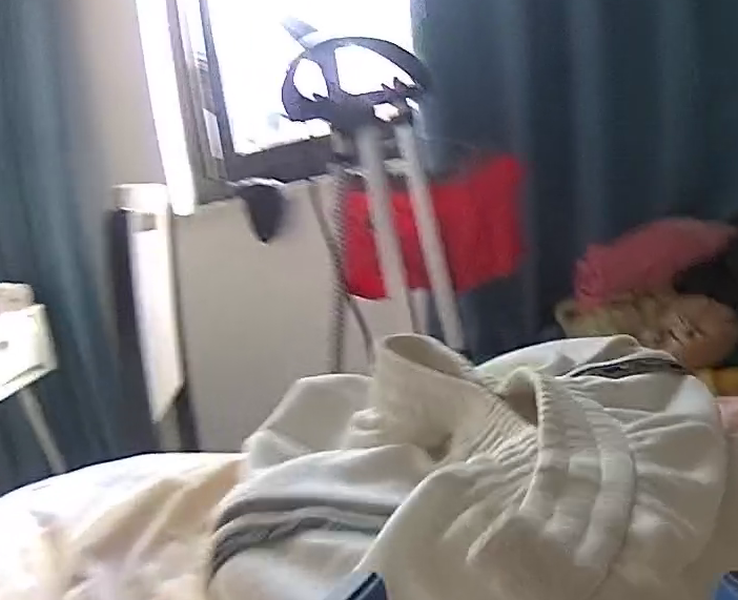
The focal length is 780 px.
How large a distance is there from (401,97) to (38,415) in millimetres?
1190

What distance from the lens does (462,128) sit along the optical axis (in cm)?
154.1

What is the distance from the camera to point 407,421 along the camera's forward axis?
44.0cm

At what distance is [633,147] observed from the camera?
1495 mm

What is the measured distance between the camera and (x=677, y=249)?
1.344 m

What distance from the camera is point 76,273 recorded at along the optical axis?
186.5cm

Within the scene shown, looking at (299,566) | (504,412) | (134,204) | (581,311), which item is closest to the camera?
(299,566)

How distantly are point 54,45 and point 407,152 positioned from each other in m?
1.143

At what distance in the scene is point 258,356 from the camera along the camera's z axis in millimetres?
1833

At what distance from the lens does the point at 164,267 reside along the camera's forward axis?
4.157ft

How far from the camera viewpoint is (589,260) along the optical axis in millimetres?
1390

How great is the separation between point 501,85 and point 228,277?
76.4 centimetres

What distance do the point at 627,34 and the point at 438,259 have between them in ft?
2.079

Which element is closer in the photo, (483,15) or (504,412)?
(504,412)

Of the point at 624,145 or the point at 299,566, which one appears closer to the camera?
the point at 299,566

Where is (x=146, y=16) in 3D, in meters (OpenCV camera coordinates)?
(-0.579, -0.707, 1.819)

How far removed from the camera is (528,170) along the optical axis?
1.525 m

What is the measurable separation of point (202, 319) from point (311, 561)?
1.589 m

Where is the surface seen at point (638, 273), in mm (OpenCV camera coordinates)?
(474, -53, 1329)

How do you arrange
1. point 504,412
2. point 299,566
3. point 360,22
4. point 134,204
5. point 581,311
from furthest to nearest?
point 360,22
point 581,311
point 134,204
point 504,412
point 299,566

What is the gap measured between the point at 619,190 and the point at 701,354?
0.518 meters

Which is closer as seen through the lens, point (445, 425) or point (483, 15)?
point (445, 425)

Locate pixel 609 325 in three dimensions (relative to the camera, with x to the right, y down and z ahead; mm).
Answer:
(408, 40, 1293)
